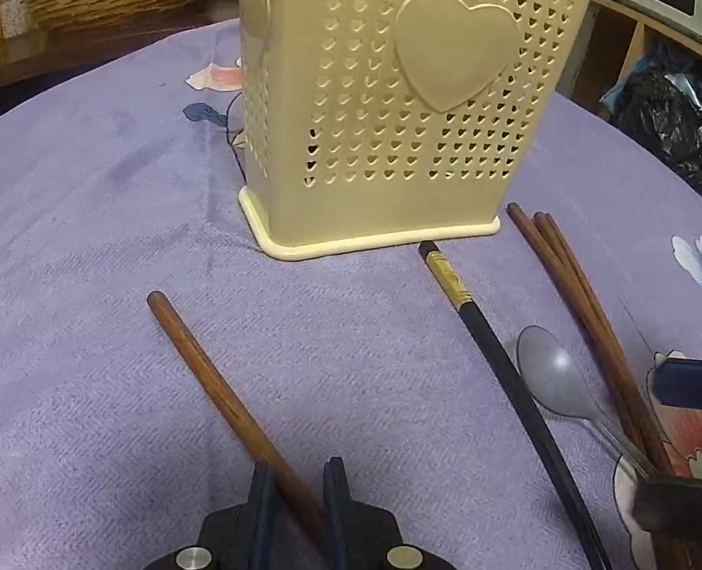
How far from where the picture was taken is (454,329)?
0.587 ft

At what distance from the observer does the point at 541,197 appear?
0.28 metres

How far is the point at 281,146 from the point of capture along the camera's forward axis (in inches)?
6.22

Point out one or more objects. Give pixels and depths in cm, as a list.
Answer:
- single brown chopstick (226, 404): 13.4 cm
- cream utensil holder (401, 83): 15.3 cm
- spoon (554, 375): 15.8 cm
- purple flowered tablecloth (29, 251): 17.3 cm

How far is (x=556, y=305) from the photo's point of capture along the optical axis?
203 mm

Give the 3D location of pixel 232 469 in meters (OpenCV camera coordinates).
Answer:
(-0.034, 0.054, 0.120)

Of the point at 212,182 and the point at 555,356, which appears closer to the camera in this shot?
the point at 555,356

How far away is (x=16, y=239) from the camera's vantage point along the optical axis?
0.586 feet

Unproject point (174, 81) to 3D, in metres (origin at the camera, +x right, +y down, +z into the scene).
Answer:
(-0.148, -0.187, 0.348)

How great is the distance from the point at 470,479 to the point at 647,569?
0.276 feet

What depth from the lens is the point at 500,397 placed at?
158mm

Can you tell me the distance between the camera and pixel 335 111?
0.501 feet

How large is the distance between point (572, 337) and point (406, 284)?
0.08m

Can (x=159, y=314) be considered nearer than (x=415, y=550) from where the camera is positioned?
No

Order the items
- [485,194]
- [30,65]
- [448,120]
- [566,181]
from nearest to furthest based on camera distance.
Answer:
[448,120]
[485,194]
[566,181]
[30,65]

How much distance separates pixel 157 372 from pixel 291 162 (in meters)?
0.09

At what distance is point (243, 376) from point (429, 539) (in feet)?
0.26

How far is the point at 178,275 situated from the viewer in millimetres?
174
